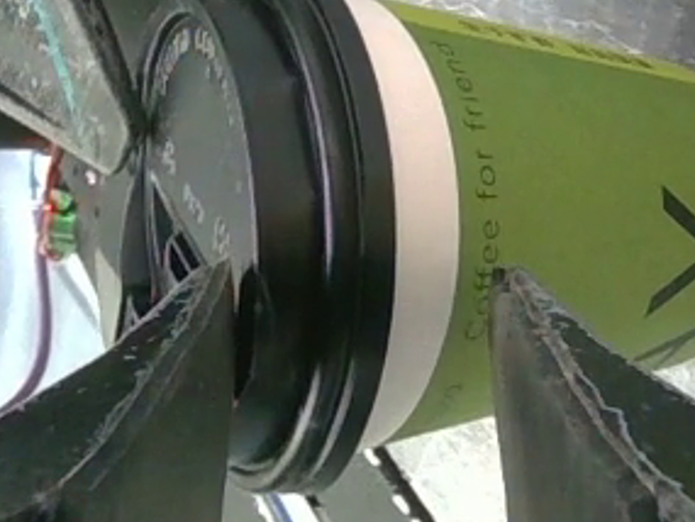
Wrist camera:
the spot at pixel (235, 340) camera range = 0.147 m
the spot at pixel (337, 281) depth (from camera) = 0.142 m
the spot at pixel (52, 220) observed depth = 0.587 m
